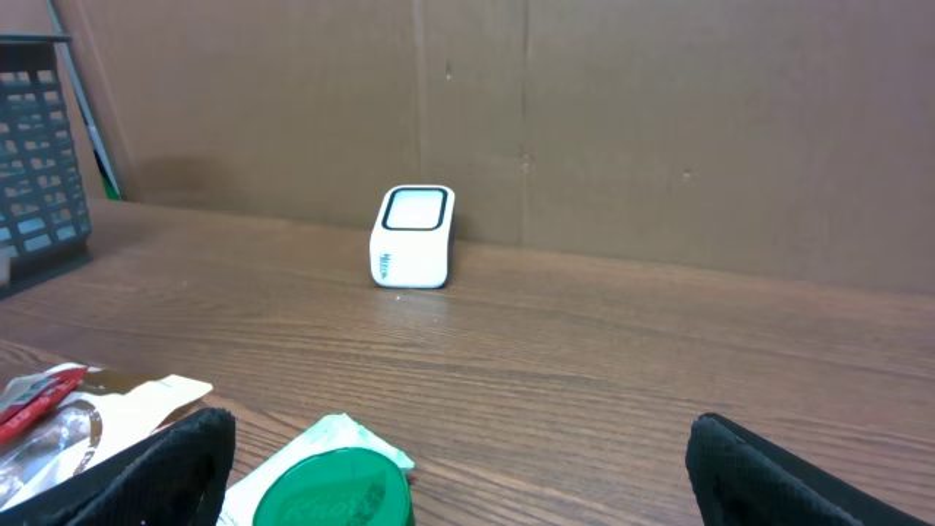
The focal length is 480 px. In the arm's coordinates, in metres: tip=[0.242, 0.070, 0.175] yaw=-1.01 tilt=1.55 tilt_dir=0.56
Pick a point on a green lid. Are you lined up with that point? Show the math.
Green lid: at (342, 488)
Where the gripper would land, going straight down: below the picture
Offset right in the picture ≈ -0.056 m
Offset up in the picture ≈ 0.074 m
Picture right, in the arm's axes = (cos(yaw), sin(yaw)) = (cos(-1.01), sin(-1.01)) = (0.532, -0.847)
Picture up, in the arm's axes = (-sin(yaw), cos(yaw)) = (0.847, 0.532)
Move = offset right × picture right + offset up × picture up = -0.056 × (0.532, -0.847) + 0.074 × (0.847, 0.532) = (0.033, 0.087) m
Goal = tip + move = (0.242, 0.070) + (0.033, 0.087) = (0.275, 0.157) m
Length of the move = √(0.033² + 0.087²) = 0.093 m
Lined up (within 0.02 m)? 0.093 ≥ 0.02, so no
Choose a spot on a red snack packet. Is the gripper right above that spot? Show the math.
Red snack packet: at (31, 409)
Where the gripper would land, going straight down: below the picture
Offset right in the picture ≈ -0.310 m
Offset up in the picture ≈ 0.180 m
Picture right, in the arm's axes = (cos(yaw), sin(yaw)) = (cos(-1.01), sin(-1.01)) = (0.532, -0.847)
Picture up, in the arm's axes = (-sin(yaw), cos(yaw)) = (0.847, 0.532)
Move = offset right × picture right + offset up × picture up = -0.310 × (0.532, -0.847) + 0.180 × (0.847, 0.532) = (-0.012, 0.358) m
Goal = tip + move = (0.242, 0.070) + (-0.012, 0.358) = (0.230, 0.428) m
Length of the move = √((-0.012)² + 0.358²) = 0.358 m
Lined up (within 0.02 m)? 0.358 ≥ 0.02, so no
